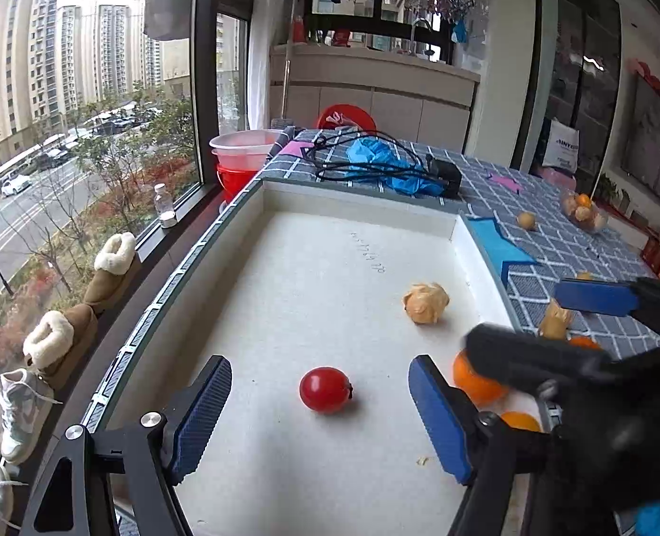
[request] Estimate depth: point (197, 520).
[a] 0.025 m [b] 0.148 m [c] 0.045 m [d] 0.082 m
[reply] d
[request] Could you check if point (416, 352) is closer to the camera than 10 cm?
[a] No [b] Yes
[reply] a
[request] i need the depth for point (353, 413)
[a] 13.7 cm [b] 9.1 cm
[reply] a
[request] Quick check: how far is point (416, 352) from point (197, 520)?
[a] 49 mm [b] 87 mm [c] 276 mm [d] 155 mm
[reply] d
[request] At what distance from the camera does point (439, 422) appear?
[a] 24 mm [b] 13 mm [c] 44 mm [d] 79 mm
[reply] d
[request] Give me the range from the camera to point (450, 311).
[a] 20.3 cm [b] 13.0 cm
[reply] a
